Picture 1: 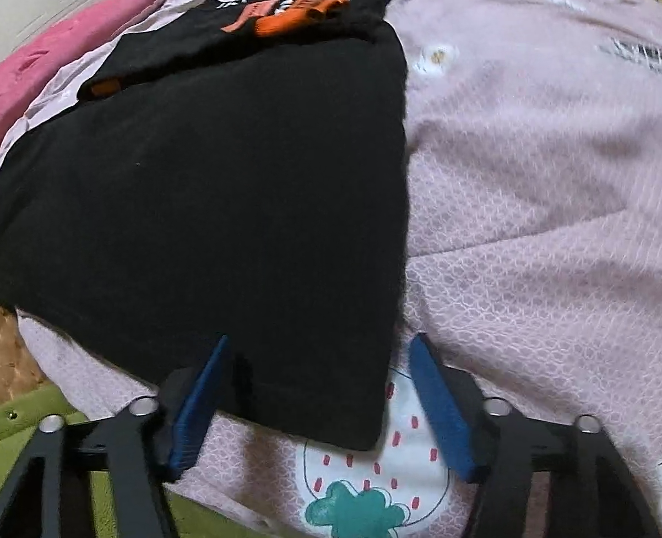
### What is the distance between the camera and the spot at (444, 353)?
around 0.112 meters

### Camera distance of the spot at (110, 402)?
around 0.145 meters

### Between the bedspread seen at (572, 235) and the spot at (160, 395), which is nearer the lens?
the spot at (160, 395)

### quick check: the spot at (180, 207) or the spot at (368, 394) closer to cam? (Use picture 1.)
the spot at (368, 394)

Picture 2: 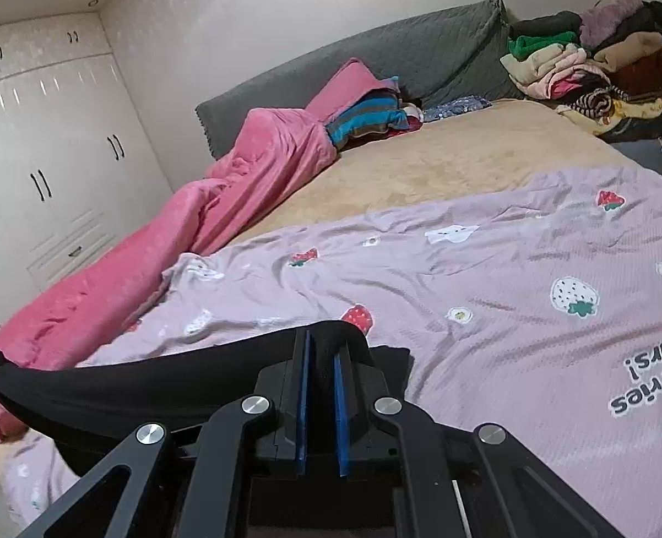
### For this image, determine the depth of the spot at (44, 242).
around 1.675 meters

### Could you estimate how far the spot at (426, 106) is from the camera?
around 1.736 meters

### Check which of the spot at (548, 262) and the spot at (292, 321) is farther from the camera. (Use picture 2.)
the spot at (292, 321)

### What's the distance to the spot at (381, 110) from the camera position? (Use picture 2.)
around 1.536 meters

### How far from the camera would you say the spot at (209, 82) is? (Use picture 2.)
around 2.214 meters

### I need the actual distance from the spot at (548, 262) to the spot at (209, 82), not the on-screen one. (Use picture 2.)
around 2.629 meters

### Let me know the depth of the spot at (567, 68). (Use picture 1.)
around 0.161 meters

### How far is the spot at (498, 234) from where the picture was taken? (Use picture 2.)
around 0.495 meters

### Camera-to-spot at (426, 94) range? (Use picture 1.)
around 0.161 meters

